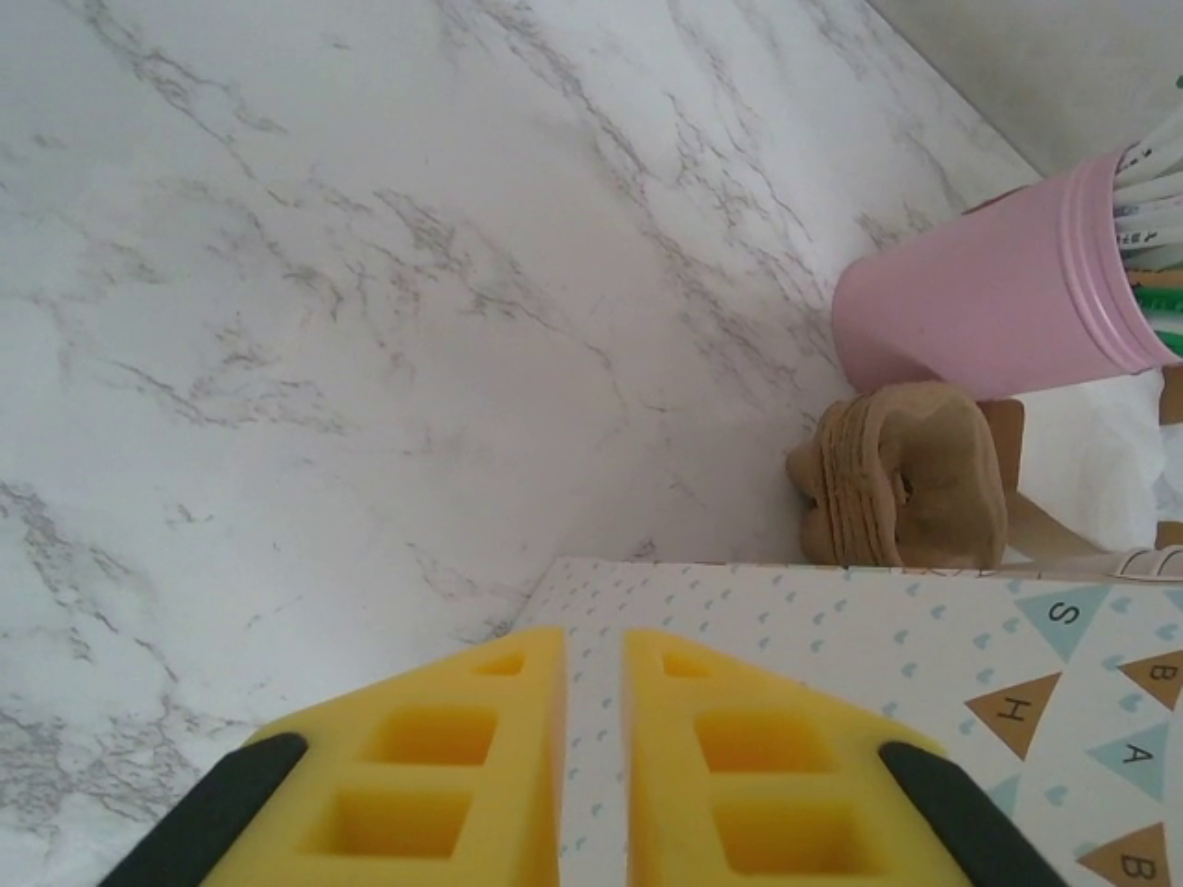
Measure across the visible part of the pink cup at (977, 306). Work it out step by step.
Physical size ~ 15.1 cm
Edges: (838, 346), (1120, 265)
Size in the image = sqrt((1120 - 838)**2 + (346 - 265)**2) = 293 px
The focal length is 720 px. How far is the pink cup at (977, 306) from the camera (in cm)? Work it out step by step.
Distance = focal length * physical size / size in the image = 720 * 15.1 / 293 = 37.1 cm
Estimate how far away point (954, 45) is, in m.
0.543
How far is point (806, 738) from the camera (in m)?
0.067
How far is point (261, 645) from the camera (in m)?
0.265
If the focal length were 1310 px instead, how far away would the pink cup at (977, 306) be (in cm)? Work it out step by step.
Distance = focal length * physical size / size in the image = 1310 * 15.1 / 293 = 67.5 cm
